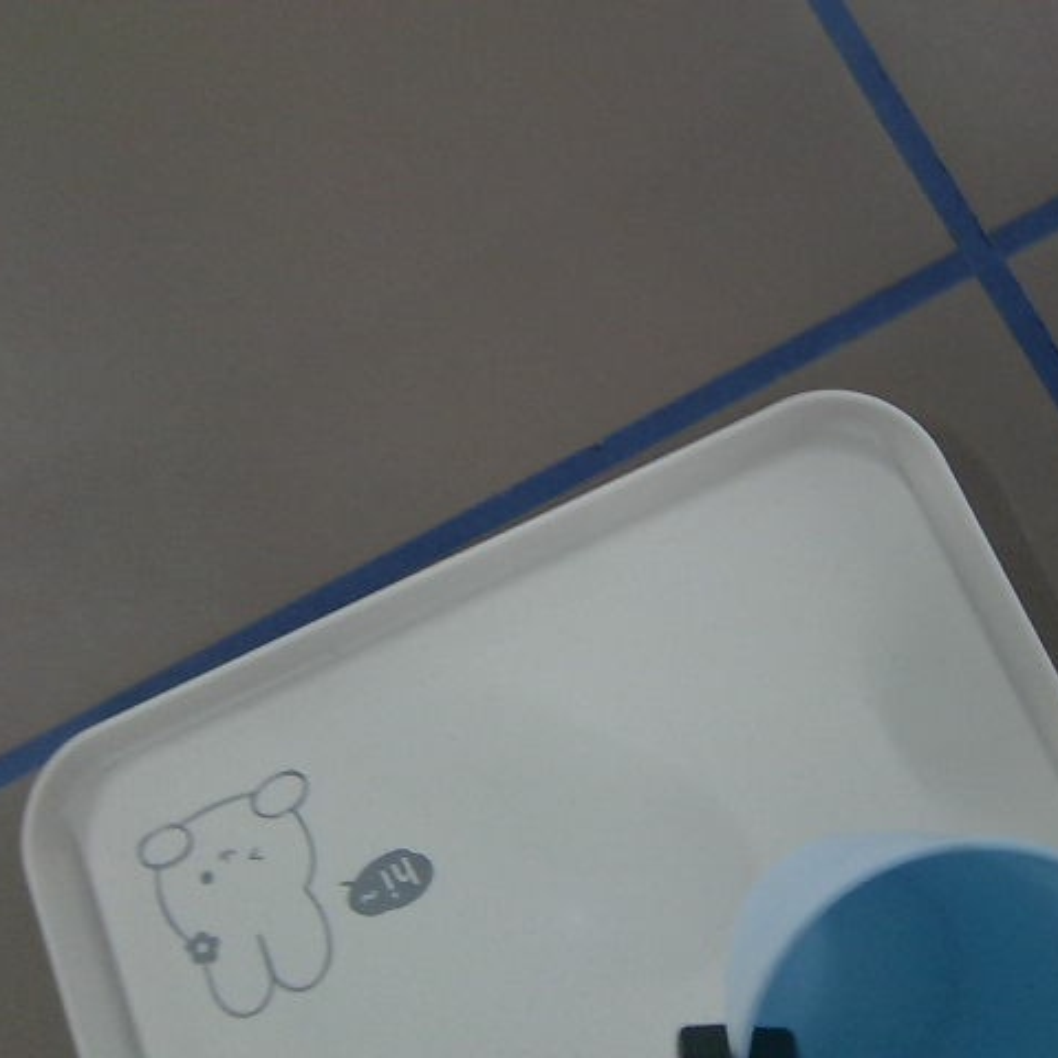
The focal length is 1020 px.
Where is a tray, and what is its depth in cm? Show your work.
Location: (512, 708)
Opposite edges: (34, 904), (1043, 648)
Span in pixels = sqrt((1043 - 34)^2 + (904 - 648)^2) = 1041 px
Actual span: about 31.6 cm
Distance = focal length * actual span / span in pixels = 1020 * 31.6 / 1041 = 31.0 cm
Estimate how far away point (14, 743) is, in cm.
33.9
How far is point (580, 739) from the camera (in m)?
0.310
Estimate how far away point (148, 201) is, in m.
0.366
